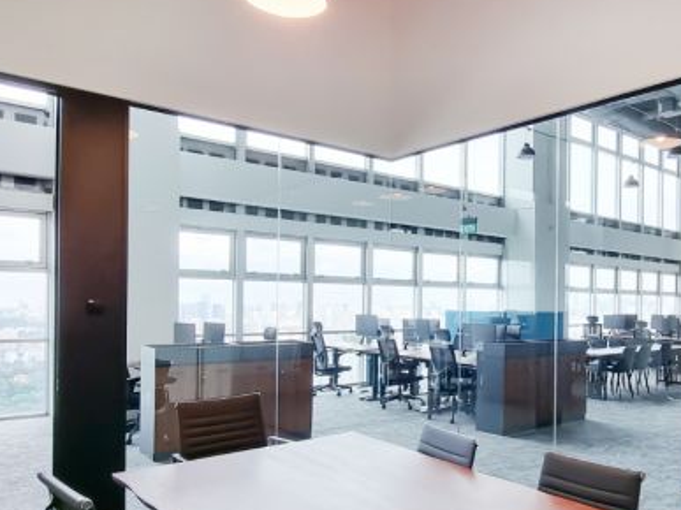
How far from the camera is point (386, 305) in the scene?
719 cm

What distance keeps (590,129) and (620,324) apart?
3.04 metres

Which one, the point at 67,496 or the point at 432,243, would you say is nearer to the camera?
the point at 67,496

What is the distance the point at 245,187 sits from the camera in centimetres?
641

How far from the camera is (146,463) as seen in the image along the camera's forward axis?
5.69 meters

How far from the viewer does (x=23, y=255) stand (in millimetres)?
8696

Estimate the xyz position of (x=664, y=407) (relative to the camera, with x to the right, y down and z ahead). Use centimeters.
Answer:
(400, 189, 626)

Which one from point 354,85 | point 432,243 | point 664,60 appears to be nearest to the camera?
point 664,60

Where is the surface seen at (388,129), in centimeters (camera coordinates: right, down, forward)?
(49, -114, 542)

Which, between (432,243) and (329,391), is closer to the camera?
(432,243)

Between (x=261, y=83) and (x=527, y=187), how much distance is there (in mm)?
2638

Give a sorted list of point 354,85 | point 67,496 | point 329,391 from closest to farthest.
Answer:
point 67,496
point 354,85
point 329,391

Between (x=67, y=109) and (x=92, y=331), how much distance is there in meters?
1.53

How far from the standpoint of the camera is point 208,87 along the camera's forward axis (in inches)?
183

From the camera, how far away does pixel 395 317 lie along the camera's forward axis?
732 centimetres

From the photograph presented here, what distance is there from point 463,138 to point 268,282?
273cm

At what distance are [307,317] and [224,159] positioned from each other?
1.88 meters

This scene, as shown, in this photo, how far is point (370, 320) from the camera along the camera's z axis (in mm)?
7526

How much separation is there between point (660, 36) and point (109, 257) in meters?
3.98

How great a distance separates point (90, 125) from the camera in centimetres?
461

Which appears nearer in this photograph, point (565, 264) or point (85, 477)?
point (85, 477)

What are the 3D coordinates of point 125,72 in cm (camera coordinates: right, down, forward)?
(-135, -120, 443)

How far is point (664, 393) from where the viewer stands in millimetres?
6537
